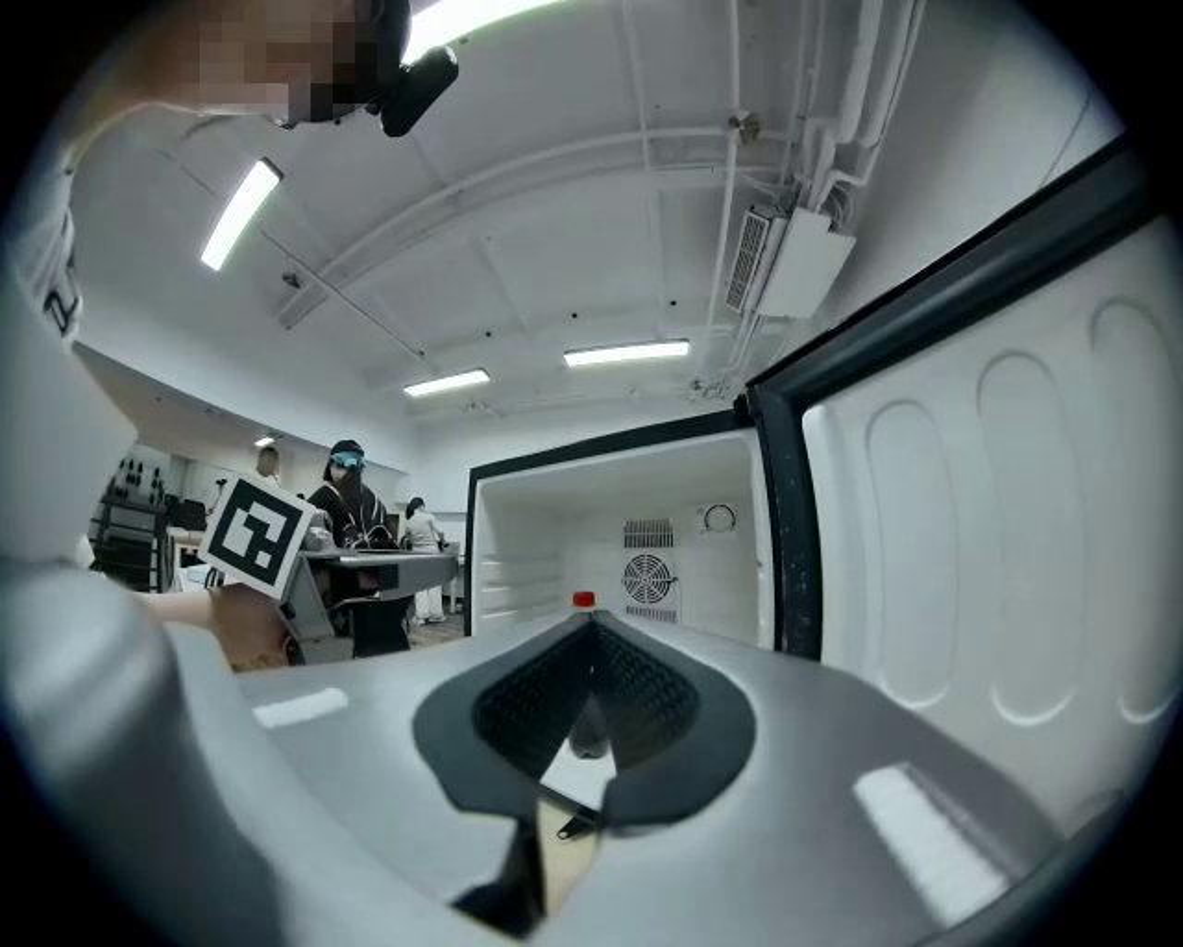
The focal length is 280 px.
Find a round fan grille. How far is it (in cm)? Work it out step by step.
Location: (647, 579)
Opposite edges: (636, 556), (658, 601)
Apparent span = sqrt((658 - 636)^2 + (601 - 556)^2) = 50 px
Real span: about 8.2 cm
Depth = focal length * real span / apparent span = 280 * 8.2 / 50 = 45.9 cm
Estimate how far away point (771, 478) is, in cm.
15.9
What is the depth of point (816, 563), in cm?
12.1
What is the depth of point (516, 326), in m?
3.014
